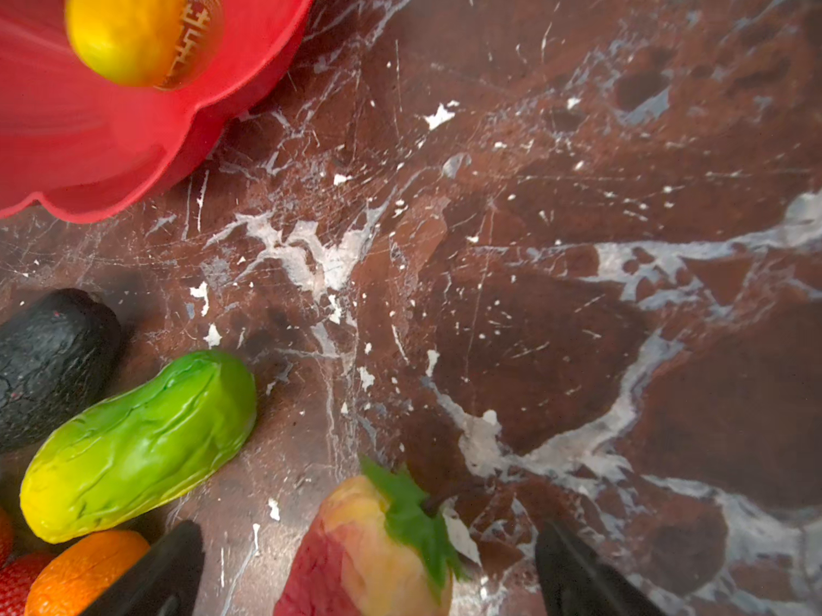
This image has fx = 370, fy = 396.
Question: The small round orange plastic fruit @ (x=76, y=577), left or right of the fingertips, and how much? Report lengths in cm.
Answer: left 11.6

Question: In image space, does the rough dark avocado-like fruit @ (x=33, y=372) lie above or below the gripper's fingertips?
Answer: above

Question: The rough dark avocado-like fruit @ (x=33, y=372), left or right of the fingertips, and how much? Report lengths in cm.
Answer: left 14.5

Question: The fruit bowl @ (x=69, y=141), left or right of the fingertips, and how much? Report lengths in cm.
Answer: left 17.0

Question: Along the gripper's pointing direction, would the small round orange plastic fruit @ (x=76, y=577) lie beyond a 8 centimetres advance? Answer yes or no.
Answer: no

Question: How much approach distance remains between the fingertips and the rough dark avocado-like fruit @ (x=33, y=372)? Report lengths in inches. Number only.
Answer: 3.0

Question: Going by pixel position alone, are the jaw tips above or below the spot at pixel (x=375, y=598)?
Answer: above

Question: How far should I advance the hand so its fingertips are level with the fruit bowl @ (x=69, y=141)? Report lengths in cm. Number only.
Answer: 17.9

